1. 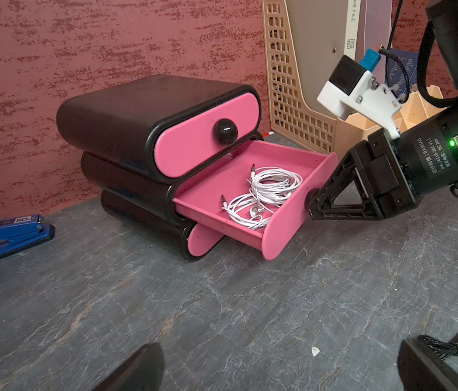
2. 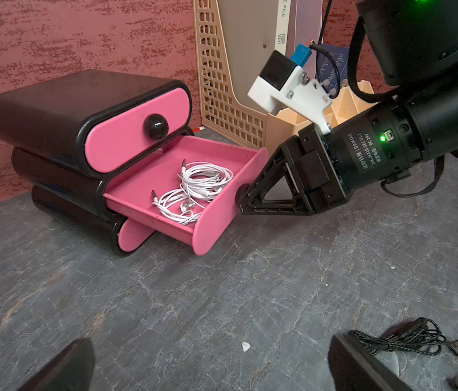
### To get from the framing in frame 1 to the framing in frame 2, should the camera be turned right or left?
Right.

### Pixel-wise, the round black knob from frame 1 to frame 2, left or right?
Left.

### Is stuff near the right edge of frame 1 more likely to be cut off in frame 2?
No.

